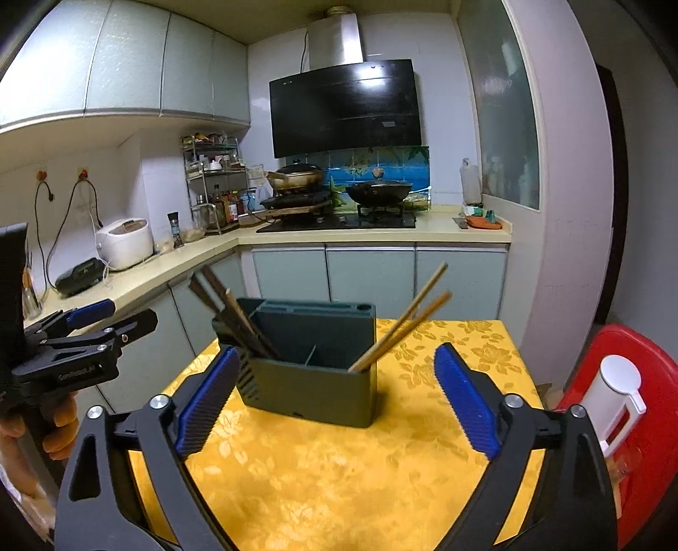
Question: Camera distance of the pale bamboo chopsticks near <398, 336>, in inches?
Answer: 9.4 inches

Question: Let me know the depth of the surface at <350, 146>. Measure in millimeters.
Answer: 1283 millimeters

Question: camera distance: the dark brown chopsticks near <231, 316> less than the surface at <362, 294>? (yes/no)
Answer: yes

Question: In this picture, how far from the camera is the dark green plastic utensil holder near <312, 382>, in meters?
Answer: 0.304 meters

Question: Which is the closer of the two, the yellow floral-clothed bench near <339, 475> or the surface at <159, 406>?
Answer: the surface at <159, 406>

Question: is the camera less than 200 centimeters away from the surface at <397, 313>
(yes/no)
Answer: yes

